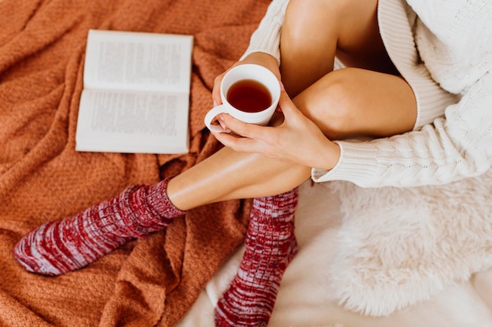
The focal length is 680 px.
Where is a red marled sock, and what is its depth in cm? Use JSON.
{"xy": [96, 230], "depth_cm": 115.8}
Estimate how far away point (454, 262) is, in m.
1.174
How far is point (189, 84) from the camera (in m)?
1.332
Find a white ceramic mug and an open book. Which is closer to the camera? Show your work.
White ceramic mug: pixel (233, 84), depth ≈ 95.3 cm
Open book: pixel (135, 93), depth ≈ 132.4 cm
Compare the depths: 95.3 < 132.4
Answer: white ceramic mug
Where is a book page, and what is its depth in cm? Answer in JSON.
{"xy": [133, 122], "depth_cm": 129.3}
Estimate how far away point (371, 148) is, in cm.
100.7
